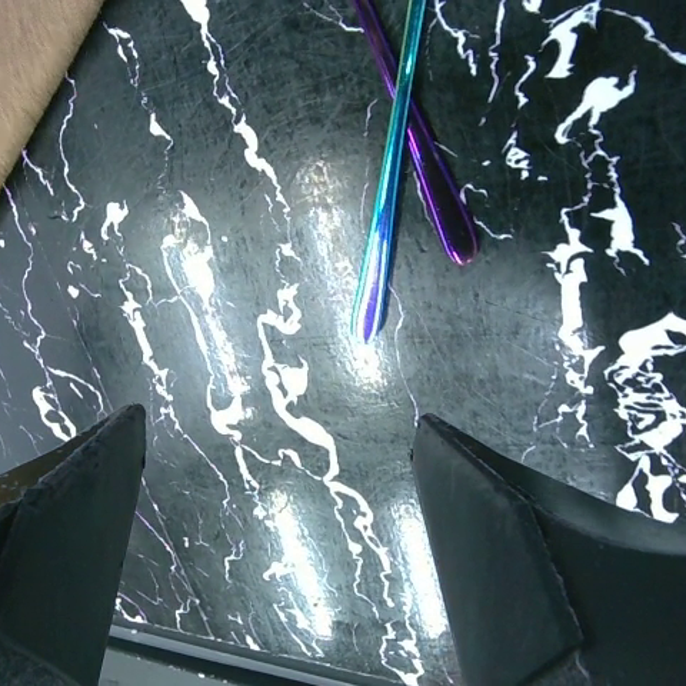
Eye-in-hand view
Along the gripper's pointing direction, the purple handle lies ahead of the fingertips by 7.5 cm.
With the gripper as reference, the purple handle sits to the right.
